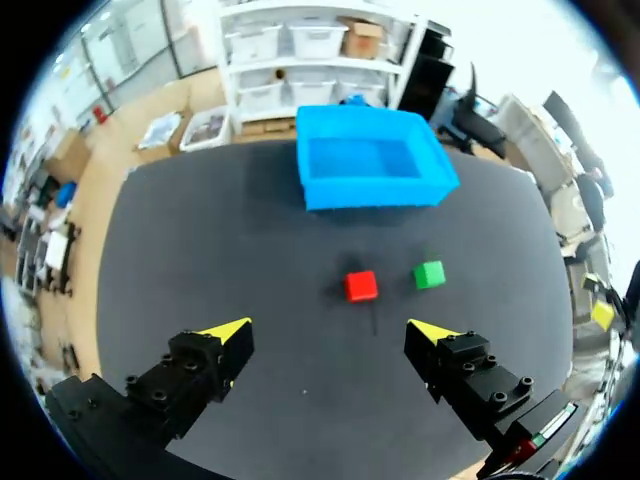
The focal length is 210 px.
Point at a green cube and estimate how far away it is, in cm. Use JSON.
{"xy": [429, 274], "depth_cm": 25.2}
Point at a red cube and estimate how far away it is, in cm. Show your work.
Position in the image: (361, 286)
Edge pixels: (345, 288), (376, 284)
Apparent size = sqrt((376 - 345)**2 + (288 - 284)**2) = 31 px
Physical size ~ 3.8 cm
Distance = focal length * physical size / apparent size = 210 * 3.8 / 31 = 25.7 cm
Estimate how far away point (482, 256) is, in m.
0.305
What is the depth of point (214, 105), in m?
1.305
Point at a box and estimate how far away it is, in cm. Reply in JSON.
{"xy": [369, 158], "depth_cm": 34.6}
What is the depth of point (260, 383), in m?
0.208
